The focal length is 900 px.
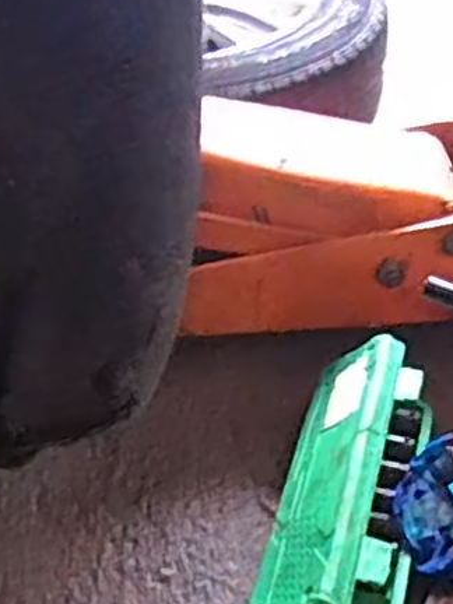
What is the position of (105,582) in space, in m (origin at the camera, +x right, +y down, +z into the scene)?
(-0.096, 0.225, 0.725)

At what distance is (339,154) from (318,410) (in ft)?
0.851

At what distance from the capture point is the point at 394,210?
2.673 ft

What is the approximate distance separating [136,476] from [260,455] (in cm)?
12.1

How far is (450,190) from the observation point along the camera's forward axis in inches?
33.60

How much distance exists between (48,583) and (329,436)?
25.3 centimetres

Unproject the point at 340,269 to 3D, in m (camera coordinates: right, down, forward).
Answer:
(0.108, -0.031, 0.842)

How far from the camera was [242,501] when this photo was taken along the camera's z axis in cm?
78.0

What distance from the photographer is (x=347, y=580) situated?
0.606 m

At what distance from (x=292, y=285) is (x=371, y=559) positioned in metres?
0.325

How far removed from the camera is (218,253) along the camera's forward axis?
840mm

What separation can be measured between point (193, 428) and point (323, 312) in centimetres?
16.9

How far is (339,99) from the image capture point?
104.3 cm

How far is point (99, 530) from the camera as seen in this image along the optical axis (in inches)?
29.97

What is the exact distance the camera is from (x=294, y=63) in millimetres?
977

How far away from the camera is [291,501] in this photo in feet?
2.316

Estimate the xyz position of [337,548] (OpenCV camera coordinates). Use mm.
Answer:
(78, 172, 622)
